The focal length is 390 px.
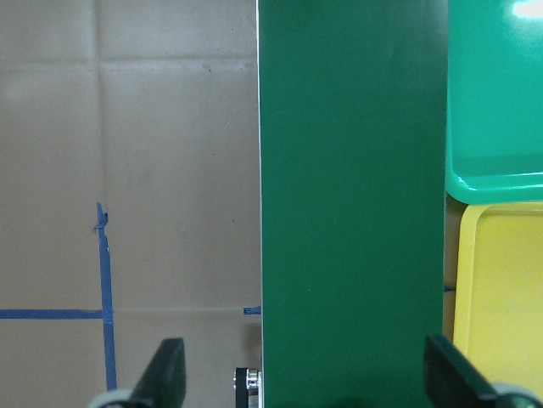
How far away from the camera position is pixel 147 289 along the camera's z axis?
15.54 inches

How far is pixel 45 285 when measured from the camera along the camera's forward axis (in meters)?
0.395

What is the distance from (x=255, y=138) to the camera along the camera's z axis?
15.03 inches

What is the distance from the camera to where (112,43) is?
376mm

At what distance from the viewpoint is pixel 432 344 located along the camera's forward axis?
13.8cm

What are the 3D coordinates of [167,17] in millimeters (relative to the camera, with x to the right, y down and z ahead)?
(-104, -175, 373)

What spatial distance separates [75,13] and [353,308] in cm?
37.3

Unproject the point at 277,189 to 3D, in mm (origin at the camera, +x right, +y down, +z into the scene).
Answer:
(0, -9, 312)

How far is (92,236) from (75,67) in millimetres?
166

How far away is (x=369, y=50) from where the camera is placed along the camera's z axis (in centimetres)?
30.3

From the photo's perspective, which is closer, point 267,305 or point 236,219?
point 267,305

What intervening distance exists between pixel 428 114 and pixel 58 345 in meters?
0.414

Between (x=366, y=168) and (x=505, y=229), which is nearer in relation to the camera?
(x=366, y=168)

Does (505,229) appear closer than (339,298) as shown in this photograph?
No

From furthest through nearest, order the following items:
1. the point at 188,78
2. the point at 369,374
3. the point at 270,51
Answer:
the point at 188,78
the point at 369,374
the point at 270,51

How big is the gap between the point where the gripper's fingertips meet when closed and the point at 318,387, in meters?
0.191

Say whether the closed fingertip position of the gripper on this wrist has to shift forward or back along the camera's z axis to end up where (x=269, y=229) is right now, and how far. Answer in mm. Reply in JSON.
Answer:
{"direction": "forward", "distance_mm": 155}

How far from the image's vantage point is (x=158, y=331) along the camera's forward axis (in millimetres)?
398

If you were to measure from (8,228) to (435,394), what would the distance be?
1.359 ft

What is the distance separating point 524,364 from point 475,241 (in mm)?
137

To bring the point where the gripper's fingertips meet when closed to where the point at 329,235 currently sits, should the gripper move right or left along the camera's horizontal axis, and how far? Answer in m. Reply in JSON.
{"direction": "right", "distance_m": 0.032}

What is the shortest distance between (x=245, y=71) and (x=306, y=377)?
28.0cm

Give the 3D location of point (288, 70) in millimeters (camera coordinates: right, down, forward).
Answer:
(9, -101, 303)

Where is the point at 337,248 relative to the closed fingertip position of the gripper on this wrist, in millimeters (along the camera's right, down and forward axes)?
(38, -22, 157)

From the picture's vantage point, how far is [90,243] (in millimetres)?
392

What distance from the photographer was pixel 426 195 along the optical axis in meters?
0.313

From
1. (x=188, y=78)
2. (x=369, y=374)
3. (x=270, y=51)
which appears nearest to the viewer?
(x=270, y=51)
